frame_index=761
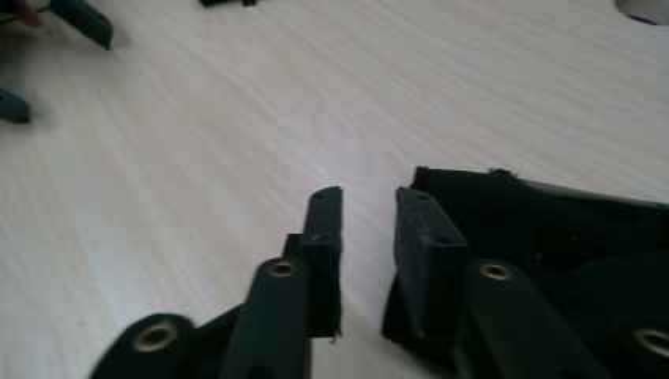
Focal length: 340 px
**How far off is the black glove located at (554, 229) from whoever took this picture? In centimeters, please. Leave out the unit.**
14.2

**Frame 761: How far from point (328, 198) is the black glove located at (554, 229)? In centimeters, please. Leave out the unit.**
10.4

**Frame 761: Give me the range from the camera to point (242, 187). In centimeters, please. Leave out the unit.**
18.3

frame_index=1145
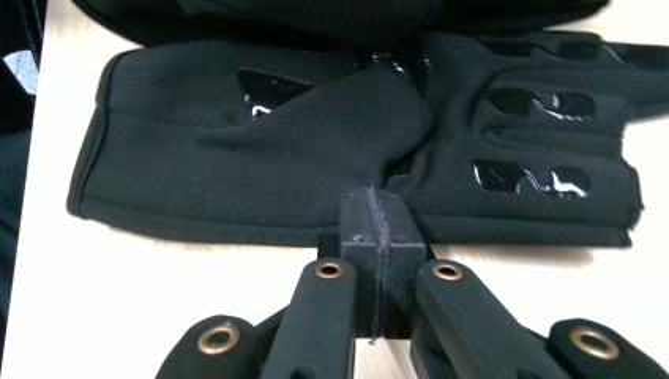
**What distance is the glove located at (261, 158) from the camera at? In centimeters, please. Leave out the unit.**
13.3

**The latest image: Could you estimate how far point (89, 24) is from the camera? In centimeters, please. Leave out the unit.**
20.9

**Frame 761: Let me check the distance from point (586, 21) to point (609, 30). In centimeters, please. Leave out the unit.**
1.8

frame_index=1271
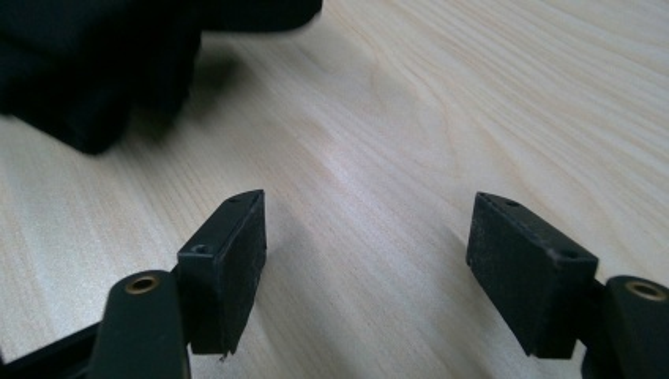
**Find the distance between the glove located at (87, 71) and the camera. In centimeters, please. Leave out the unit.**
9.8

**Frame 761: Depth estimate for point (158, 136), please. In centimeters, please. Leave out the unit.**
20.5

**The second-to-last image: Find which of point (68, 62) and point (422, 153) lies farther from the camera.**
point (68, 62)

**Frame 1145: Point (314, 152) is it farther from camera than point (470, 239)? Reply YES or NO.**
YES

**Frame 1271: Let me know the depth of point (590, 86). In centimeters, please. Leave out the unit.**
14.6

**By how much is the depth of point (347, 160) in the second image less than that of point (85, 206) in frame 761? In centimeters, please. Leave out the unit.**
5.0

